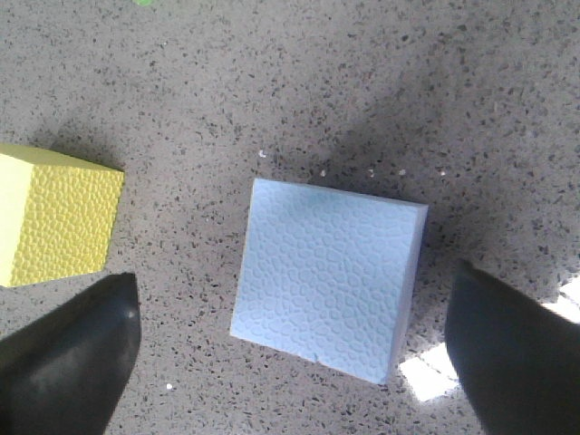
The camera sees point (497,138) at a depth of 18.9 cm.
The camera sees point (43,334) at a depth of 7.4 cm.
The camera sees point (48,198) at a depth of 21.5 cm.
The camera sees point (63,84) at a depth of 27.6 cm.
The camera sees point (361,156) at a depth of 21.0 cm.
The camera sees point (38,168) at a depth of 20.5 cm.
